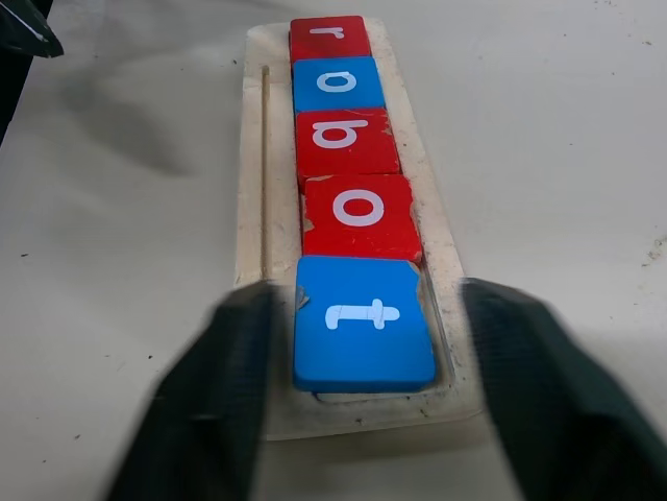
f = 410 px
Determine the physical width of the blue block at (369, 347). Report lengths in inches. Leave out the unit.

1.1

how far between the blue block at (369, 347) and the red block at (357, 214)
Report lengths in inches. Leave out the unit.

1.5

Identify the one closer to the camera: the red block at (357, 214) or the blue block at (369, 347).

blue block

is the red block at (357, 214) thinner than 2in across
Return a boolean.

true

